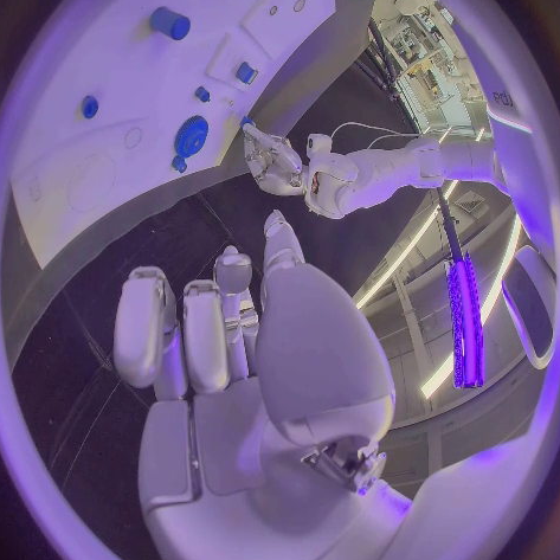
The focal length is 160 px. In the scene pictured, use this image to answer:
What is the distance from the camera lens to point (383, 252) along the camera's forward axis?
1195mm

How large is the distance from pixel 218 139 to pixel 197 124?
0.11 m

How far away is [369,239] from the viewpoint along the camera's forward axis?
115.5 cm

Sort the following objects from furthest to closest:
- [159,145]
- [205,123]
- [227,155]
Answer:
[227,155]
[205,123]
[159,145]

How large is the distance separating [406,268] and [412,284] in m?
0.28

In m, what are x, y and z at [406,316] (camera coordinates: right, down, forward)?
(1.987, 0.458, 2.025)

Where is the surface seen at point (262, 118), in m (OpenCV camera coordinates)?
(-0.045, -0.341, 0.339)

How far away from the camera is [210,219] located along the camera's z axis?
0.76 meters

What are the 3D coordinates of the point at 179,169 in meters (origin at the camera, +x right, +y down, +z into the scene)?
(-0.164, -0.145, 0.207)

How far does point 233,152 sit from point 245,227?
0.49m

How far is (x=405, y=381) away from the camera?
6.696 ft

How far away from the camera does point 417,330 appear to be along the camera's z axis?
1819 millimetres

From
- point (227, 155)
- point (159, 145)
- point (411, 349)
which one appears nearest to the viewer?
point (159, 145)

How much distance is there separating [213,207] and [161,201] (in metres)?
0.55

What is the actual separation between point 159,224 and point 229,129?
1.750 feet

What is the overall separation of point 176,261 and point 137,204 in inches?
21.22

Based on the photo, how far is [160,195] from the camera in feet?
0.77

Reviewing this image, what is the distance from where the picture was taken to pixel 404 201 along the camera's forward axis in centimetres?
109.1

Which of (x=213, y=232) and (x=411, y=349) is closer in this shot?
(x=213, y=232)

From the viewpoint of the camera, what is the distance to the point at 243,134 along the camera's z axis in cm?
33.6

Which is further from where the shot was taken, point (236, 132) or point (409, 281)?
point (409, 281)

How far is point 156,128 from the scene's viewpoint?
0.415ft

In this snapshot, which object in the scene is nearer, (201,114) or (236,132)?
(201,114)
